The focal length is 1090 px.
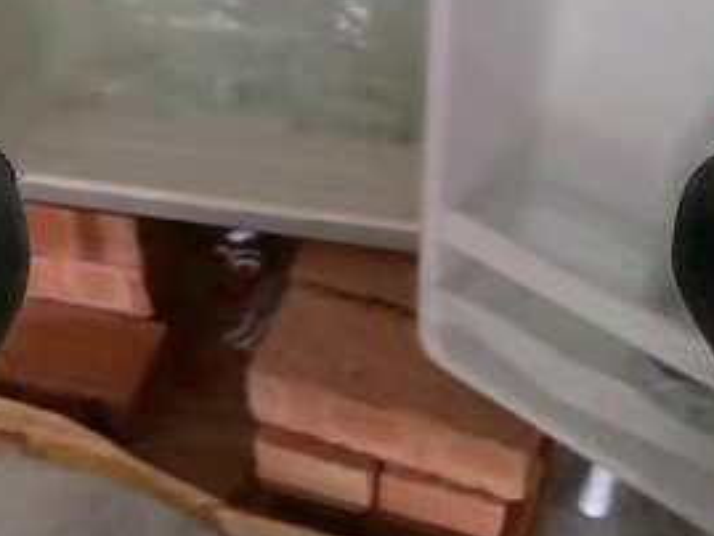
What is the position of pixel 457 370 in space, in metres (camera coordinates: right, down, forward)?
(0.058, 0.059, 0.659)

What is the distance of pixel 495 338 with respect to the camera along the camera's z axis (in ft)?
2.026

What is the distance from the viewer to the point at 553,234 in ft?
2.031

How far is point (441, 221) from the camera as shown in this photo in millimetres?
588

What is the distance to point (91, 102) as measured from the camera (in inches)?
35.00

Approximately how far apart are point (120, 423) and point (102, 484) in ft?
0.179

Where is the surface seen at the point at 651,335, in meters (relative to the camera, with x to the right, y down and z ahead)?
(0.144, 0.032, 0.551)

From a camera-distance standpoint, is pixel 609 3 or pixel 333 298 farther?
pixel 333 298

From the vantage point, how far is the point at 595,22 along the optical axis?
0.540 m

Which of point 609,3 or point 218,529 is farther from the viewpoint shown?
point 218,529

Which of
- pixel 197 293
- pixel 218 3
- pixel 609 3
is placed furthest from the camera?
pixel 197 293

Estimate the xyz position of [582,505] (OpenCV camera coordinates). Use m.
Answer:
(0.177, 0.186, 0.901)

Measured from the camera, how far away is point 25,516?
0.906m

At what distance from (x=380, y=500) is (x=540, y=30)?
0.403 m

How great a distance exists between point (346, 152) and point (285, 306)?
0.434 ft

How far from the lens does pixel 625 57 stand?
21.33 inches

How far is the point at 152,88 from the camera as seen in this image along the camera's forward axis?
87.6 centimetres

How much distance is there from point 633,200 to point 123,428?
505mm

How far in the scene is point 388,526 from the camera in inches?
32.98

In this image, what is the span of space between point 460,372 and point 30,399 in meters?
0.435

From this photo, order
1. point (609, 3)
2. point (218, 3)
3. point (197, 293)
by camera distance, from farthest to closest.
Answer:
point (197, 293) → point (218, 3) → point (609, 3)

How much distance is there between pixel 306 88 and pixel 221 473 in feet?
1.068

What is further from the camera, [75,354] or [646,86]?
[75,354]
